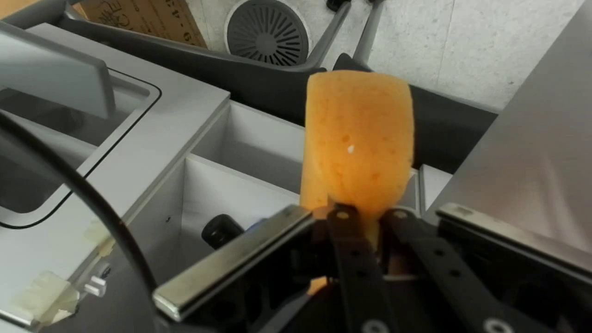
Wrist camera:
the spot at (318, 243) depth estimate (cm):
11.8
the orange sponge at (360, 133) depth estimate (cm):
13.5
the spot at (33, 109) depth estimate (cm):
33.0
